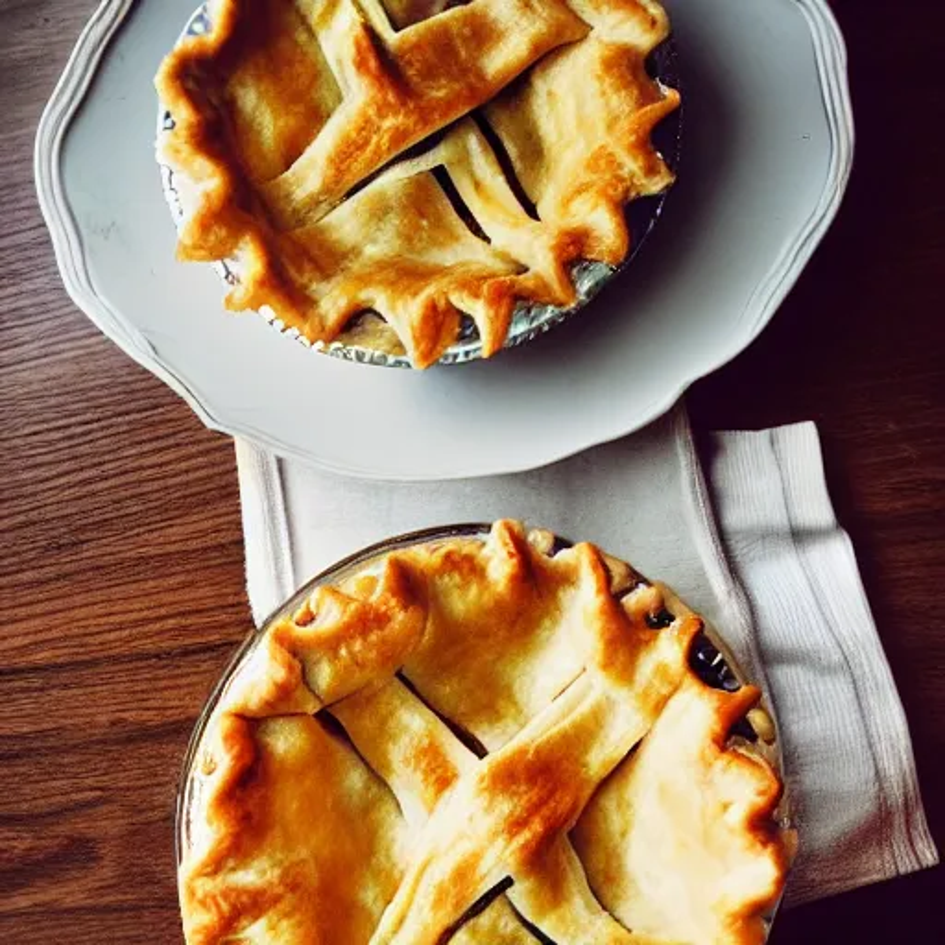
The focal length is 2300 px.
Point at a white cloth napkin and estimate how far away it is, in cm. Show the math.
Location: (713, 563)
Edges: (242, 442), (901, 707)
Size in the image = √((901 − 242)² + (707 − 442)²) = 710 px
Real size ≈ 27.0 cm
Distance = focal length × real size / size in the image = 2300 × 27.0 / 710 = 87.5 cm
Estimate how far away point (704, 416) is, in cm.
88.7
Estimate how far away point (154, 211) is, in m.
0.888
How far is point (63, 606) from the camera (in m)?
0.866
